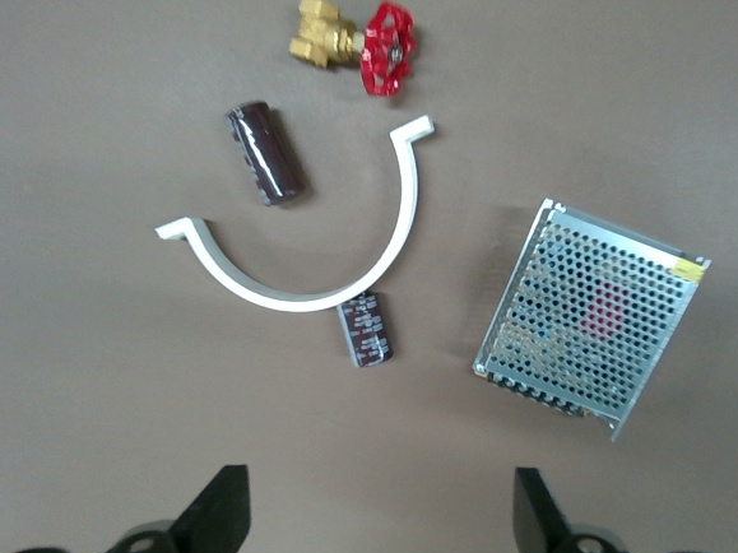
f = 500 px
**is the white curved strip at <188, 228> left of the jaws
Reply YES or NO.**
YES.

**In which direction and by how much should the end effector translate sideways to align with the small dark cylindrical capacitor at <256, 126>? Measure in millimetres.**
Probably 88 millimetres left.

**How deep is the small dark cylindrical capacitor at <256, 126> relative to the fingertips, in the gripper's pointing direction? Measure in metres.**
Looks like 0.162 metres.

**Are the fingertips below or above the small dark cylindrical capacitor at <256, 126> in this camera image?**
In the camera image, the fingertips are below the small dark cylindrical capacitor at <256, 126>.

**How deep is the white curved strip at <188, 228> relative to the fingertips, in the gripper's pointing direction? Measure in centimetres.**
17.7 centimetres ahead.

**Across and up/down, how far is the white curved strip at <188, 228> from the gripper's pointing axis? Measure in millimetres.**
Shift 141 millimetres left and 103 millimetres up.

